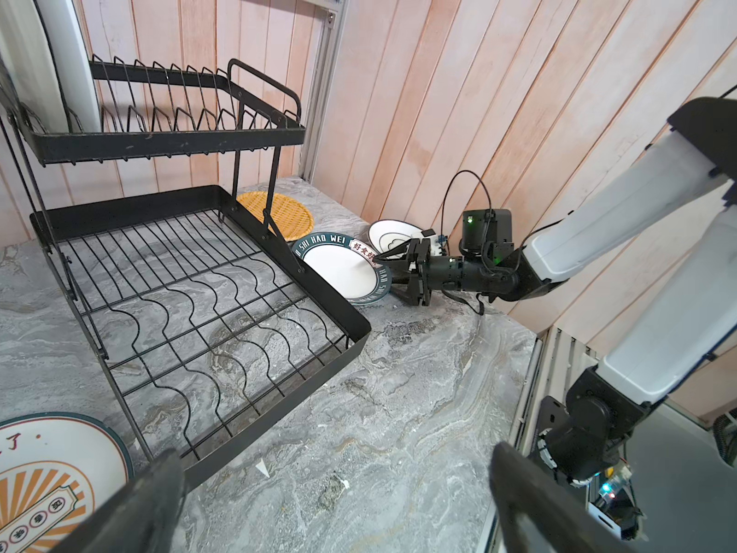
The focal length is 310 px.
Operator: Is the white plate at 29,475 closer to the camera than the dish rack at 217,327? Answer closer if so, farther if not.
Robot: Closer
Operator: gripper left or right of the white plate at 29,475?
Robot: Right
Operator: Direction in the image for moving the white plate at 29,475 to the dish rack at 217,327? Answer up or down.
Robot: Up
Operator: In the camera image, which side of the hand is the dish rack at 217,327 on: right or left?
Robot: Left
